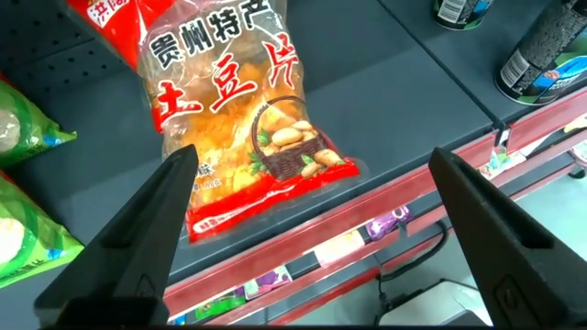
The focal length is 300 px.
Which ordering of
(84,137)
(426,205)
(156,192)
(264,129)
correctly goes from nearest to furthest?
(156,192) → (264,129) → (84,137) → (426,205)

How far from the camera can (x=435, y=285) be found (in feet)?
3.012

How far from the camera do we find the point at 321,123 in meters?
0.347

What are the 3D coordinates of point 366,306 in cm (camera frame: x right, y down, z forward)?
(25.5, 47.1, 105.4)

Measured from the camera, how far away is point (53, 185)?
345 mm

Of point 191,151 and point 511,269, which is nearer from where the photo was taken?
point 511,269

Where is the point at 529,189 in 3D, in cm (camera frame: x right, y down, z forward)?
(87.3, 6.8, 111.8)

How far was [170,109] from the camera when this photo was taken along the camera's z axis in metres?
0.276

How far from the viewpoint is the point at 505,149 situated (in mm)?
345

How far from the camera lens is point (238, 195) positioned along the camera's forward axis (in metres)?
0.284

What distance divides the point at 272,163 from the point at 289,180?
2.5 cm

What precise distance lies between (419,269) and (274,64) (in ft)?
3.404

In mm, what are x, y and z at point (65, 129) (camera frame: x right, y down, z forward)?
(-284, -52, 379)

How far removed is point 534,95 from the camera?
323mm

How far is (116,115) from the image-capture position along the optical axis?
381 millimetres

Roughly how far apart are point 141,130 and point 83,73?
0.126 m

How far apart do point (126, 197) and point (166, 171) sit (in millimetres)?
265

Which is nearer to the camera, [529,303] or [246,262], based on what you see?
[529,303]

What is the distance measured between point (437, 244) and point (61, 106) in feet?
3.666

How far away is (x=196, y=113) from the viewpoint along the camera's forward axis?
27.7 cm

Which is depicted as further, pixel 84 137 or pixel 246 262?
pixel 84 137

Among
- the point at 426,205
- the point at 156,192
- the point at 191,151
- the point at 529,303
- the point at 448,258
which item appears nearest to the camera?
the point at 529,303

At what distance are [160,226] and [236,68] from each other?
0.208 meters
